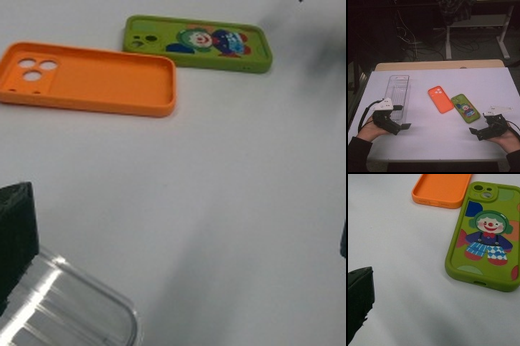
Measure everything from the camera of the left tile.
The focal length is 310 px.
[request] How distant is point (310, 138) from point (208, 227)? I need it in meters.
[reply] About 0.131 meters, straight-line.
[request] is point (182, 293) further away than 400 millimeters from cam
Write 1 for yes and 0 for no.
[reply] 0
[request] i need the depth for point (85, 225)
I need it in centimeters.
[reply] 19.4 centimeters, roughly.
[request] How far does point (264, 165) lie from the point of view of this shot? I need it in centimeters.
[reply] Roughly 24.4 centimeters from the viewpoint.
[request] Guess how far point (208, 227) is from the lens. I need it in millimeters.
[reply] 204 millimeters or so.
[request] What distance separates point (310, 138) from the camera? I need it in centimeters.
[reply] Roughly 26.9 centimeters from the viewpoint.
